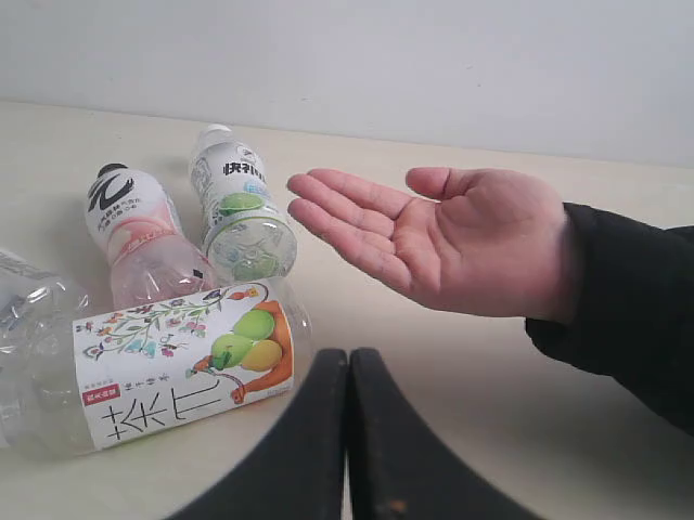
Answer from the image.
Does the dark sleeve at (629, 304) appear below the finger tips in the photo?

No.

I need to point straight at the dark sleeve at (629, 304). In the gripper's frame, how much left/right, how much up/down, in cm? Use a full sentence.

To center the dark sleeve at (629, 304) on the tool axis, the gripper moves 12.5 cm to the right and 3.7 cm down.

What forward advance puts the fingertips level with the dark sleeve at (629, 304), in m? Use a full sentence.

Along where the gripper points, the separation between its tips and the dark sleeve at (629, 304) is 0.110 m.

